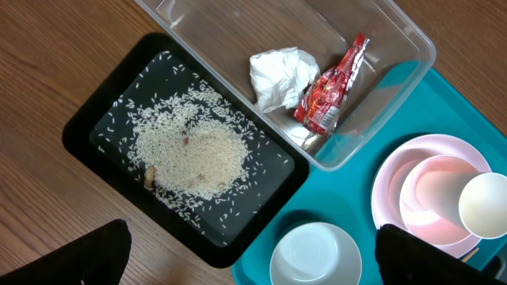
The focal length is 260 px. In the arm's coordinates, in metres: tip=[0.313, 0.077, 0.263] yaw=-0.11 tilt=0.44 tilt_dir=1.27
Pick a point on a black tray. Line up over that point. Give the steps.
Black tray: at (219, 245)
Spot straight below the gripper: (237, 162)
Offset right in the picture ≈ -0.024 m
Offset up in the picture ≈ -0.119 m
Picture right, in the arm's axes = (cos(yaw), sin(yaw)) = (cos(-0.11), sin(-0.11)) = (0.994, -0.110)
Picture up, in the arm's axes = (-sin(yaw), cos(yaw)) = (0.110, 0.994)
Move = offset right * picture right + offset up * picture up = -0.024 * (0.994, -0.110) + (-0.119) * (0.110, 0.994) = (-0.037, -0.116) m
Goal = tip + move = (0.313, 0.077) + (-0.037, -0.116) = (0.276, -0.039) m
Length of the move = sqrt((-0.037)^2 + (-0.116)^2) = 0.122 m
Already lined up (within 0.02 m)? 0.122 >= 0.02, so no
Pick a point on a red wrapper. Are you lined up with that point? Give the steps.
Red wrapper: at (318, 111)
Spot straight below the gripper: (237, 162)
Offset right in the picture ≈ 0.101 m
Offset up in the picture ≈ 0.070 m
Picture right, in the arm's axes = (cos(yaw), sin(yaw)) = (cos(-0.11), sin(-0.11)) = (0.994, -0.110)
Picture up, in the arm's axes = (-sin(yaw), cos(yaw)) = (0.110, 0.994)
Move = offset right * picture right + offset up * picture up = 0.101 * (0.994, -0.110) + 0.070 * (0.110, 0.994) = (0.108, 0.058) m
Goal = tip + move = (0.313, 0.077) + (0.108, 0.058) = (0.421, 0.135) m
Length of the move = sqrt(0.108^2 + 0.058^2) = 0.123 m
Lined up (within 0.02 m)? 0.123 >= 0.02, so no
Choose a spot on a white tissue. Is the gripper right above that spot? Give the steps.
White tissue: at (283, 68)
Spot straight below the gripper: (237, 162)
Offset right in the picture ≈ 0.053 m
Offset up in the picture ≈ 0.119 m
Picture right, in the arm's axes = (cos(yaw), sin(yaw)) = (cos(-0.11), sin(-0.11)) = (0.994, -0.110)
Picture up, in the arm's axes = (-sin(yaw), cos(yaw)) = (0.110, 0.994)
Move = offset right * picture right + offset up * picture up = 0.053 * (0.994, -0.110) + 0.119 * (0.110, 0.994) = (0.066, 0.112) m
Goal = tip + move = (0.313, 0.077) + (0.066, 0.112) = (0.379, 0.189) m
Length of the move = sqrt(0.066^2 + 0.112^2) = 0.130 m
Lined up (within 0.02 m)? 0.130 >= 0.02, so no
